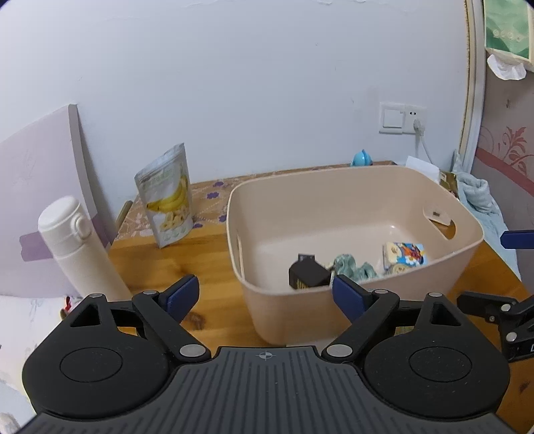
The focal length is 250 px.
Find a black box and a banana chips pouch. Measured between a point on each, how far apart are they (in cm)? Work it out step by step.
Black box: at (305, 277), depth ≈ 27.3 cm
Banana chips pouch: at (167, 197), depth ≈ 39.7 cm
Difference in the image plane ≈ 23.5 cm
Depth difference = 39.7 − 27.3 = 12.4 cm
Total distance = √(difference in the image plane² + depth difference²) = √(23.5² + 12.4²) = 26.6 cm
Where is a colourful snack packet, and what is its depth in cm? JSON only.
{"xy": [404, 253], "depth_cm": 32.8}
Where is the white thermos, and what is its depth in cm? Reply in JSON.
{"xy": [76, 247], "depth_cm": 21.2}
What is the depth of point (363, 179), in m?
0.37
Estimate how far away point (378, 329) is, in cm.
7.0
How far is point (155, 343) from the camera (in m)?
0.07
